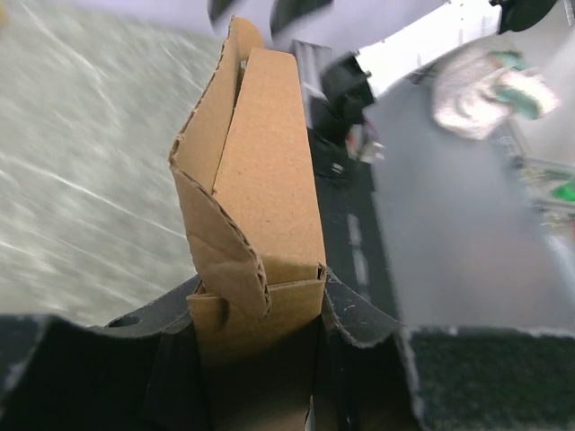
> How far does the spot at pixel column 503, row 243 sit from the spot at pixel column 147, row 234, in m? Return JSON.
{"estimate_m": 0.618}
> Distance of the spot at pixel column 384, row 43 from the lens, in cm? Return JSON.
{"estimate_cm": 52.9}
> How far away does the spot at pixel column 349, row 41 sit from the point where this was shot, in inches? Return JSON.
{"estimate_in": 32.0}
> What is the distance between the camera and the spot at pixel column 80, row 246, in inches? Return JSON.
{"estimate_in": 17.0}
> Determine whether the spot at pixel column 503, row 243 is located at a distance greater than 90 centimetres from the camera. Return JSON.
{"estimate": false}
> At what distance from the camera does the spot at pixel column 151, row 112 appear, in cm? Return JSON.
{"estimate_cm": 57.5}
